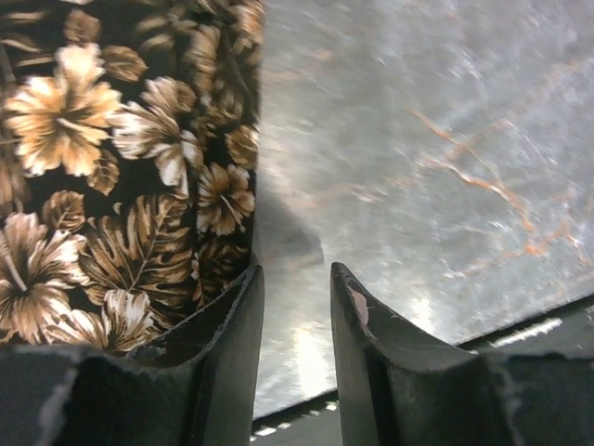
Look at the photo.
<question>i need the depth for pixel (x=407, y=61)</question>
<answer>Pixel (x=407, y=61) sits about 14.3 centimetres away.</answer>
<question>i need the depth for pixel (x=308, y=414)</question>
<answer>Pixel (x=308, y=414) sits about 18.4 centimetres away.</answer>
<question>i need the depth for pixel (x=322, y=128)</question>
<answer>Pixel (x=322, y=128) sits about 14.1 centimetres away.</answer>
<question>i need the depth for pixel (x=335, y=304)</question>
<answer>Pixel (x=335, y=304) sits about 12.0 centimetres away.</answer>
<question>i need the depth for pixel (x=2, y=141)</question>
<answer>Pixel (x=2, y=141) sits about 11.1 centimetres away.</answer>
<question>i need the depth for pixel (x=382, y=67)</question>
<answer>Pixel (x=382, y=67) sits about 14.1 centimetres away.</answer>
